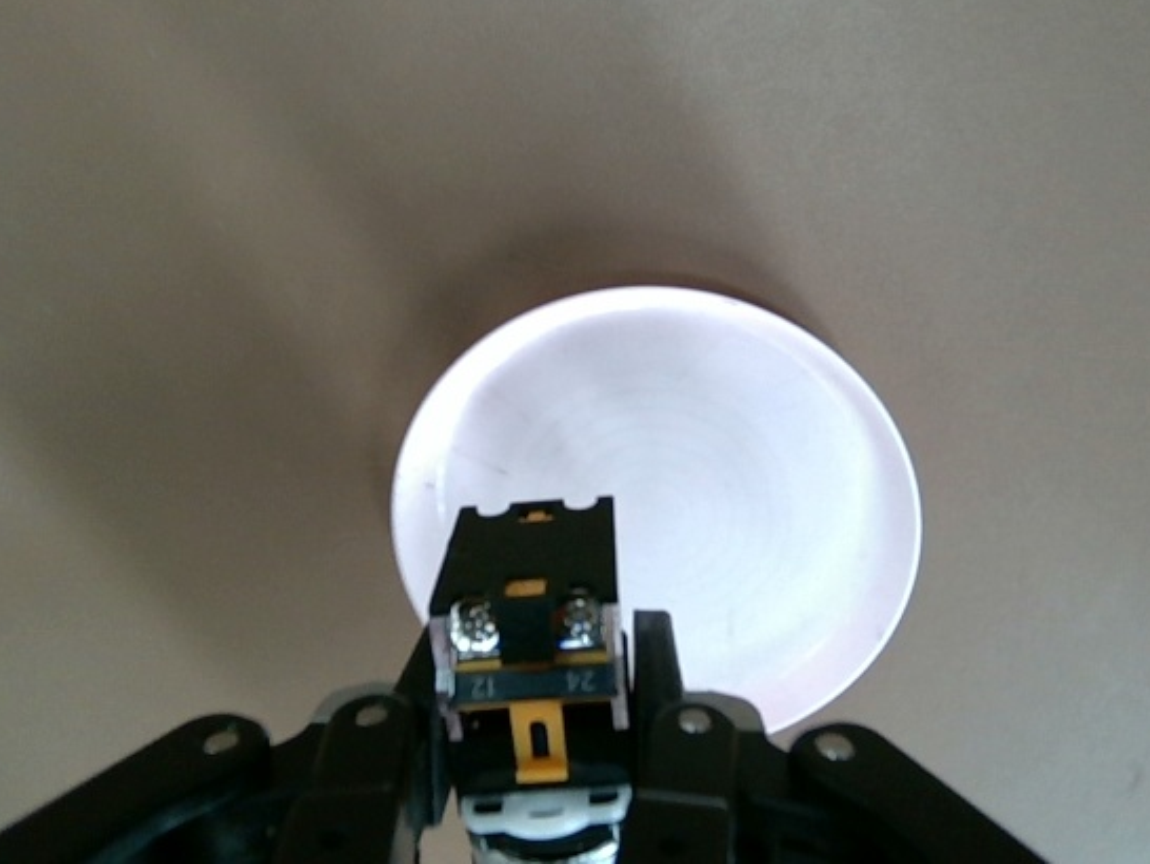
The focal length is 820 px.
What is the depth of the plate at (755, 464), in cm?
28.4
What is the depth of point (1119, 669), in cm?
30.9
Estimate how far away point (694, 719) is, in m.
0.116
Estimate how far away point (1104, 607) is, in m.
0.302
